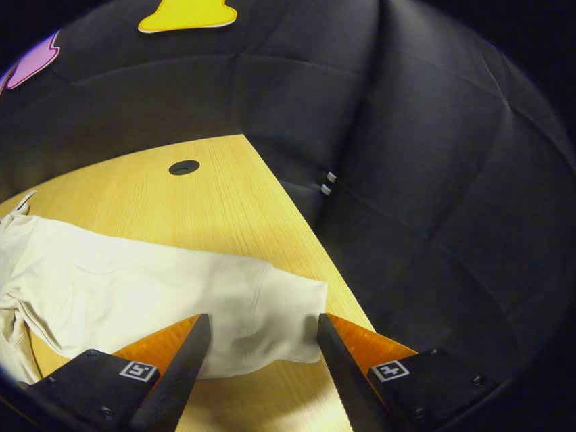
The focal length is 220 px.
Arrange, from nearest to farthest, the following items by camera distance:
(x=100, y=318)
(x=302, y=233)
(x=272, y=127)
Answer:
(x=100, y=318) < (x=302, y=233) < (x=272, y=127)

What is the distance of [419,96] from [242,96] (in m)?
0.36

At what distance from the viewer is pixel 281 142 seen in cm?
51.4

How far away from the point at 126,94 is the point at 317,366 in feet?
1.74

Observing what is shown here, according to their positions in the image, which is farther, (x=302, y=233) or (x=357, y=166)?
(x=357, y=166)

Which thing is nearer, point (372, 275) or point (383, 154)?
point (383, 154)

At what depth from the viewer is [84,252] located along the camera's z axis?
171 mm

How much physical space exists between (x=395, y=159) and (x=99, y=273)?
0.53m

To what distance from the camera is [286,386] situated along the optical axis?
0.12 m

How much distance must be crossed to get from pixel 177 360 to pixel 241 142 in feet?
1.51

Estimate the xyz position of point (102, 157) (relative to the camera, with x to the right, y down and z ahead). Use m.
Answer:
(-0.414, -0.161, 0.345)

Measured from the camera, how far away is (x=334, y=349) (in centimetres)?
9.7

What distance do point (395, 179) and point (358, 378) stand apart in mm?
438

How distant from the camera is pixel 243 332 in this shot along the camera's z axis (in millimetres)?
143

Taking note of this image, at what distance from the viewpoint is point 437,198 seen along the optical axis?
35.4 centimetres

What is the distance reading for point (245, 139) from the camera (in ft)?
1.52

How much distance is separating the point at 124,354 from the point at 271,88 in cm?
52.2

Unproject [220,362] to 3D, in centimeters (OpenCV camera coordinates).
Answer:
(-4.6, 12.1, 12.1)

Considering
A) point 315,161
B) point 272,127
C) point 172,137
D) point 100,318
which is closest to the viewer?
point 100,318

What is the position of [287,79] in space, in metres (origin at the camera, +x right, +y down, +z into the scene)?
(0.009, -0.338, 0.389)

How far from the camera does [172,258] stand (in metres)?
0.19

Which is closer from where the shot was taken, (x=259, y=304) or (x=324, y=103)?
(x=259, y=304)

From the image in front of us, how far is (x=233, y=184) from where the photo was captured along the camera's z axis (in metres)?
0.32
